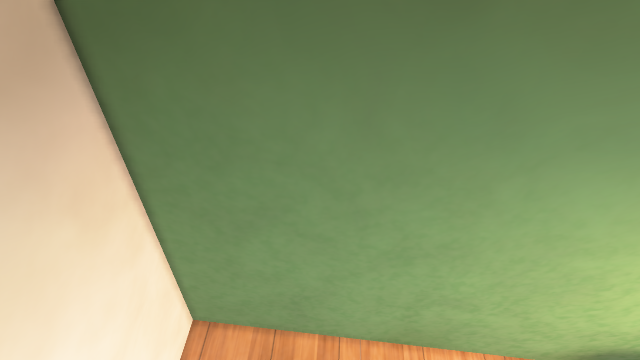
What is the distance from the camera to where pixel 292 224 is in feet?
3.734

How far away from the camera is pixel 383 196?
3.263 ft

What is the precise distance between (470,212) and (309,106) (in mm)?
618

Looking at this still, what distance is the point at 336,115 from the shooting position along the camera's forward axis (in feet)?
2.580

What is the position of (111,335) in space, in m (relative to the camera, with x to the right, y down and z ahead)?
(-0.654, 0.488, 1.029)

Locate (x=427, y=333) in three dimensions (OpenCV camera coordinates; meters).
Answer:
(0.603, 0.861, 1.840)

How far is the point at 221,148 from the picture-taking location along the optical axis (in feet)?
2.930

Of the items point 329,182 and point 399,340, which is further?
point 399,340

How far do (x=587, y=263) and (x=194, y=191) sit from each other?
140.5cm

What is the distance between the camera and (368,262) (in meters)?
1.297

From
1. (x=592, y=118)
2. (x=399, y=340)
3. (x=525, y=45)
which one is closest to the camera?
(x=525, y=45)

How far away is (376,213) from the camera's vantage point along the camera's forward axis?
105.9cm

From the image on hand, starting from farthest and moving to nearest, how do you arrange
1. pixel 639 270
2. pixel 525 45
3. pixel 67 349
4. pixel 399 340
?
pixel 399 340 → pixel 639 270 → pixel 67 349 → pixel 525 45

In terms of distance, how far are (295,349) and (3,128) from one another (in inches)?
69.54

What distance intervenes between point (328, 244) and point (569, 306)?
1.156 m

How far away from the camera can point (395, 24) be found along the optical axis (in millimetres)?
622

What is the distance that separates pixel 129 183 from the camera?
1007 millimetres

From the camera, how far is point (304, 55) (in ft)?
2.232

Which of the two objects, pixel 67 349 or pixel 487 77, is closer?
pixel 487 77

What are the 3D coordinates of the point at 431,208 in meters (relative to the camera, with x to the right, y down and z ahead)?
(0.347, 0.089, 1.021)

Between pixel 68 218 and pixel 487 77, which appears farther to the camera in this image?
pixel 68 218

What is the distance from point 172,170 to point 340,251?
0.658 metres

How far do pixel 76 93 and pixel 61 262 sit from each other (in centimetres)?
38.8
